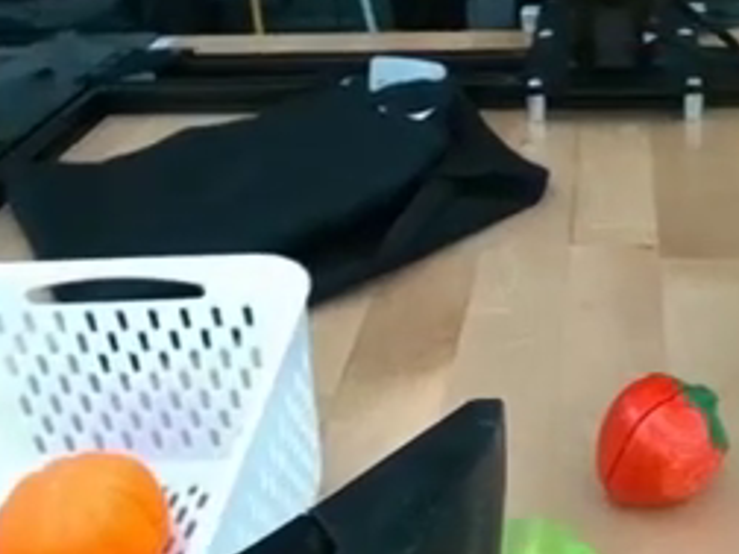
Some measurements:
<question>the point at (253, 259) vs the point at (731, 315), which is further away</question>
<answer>The point at (731, 315).</answer>
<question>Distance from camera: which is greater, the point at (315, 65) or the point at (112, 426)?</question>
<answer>The point at (315, 65).</answer>
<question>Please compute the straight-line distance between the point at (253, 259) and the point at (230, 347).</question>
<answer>3.7 cm.</answer>
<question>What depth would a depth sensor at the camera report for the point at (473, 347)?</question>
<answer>42.6 cm.</answer>
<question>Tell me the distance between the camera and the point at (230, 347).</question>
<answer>35.9 cm.</answer>
